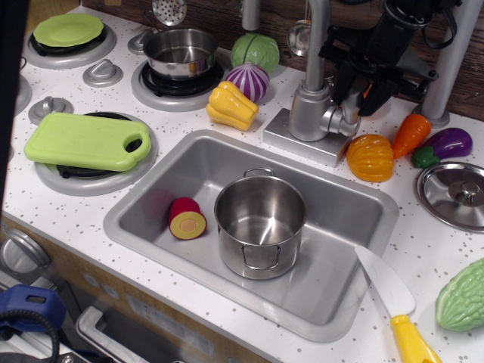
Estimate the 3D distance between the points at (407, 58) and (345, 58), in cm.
5.3
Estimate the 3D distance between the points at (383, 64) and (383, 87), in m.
0.023
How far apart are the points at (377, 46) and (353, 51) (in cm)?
2.8
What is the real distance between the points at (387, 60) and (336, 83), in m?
0.052
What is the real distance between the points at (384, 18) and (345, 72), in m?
0.060
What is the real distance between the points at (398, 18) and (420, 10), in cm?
1.6
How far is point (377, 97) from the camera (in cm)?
41.9
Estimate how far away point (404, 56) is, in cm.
40.0
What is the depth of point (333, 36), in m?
0.398
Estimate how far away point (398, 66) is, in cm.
39.1
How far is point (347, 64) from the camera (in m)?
0.405
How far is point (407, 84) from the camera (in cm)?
40.9
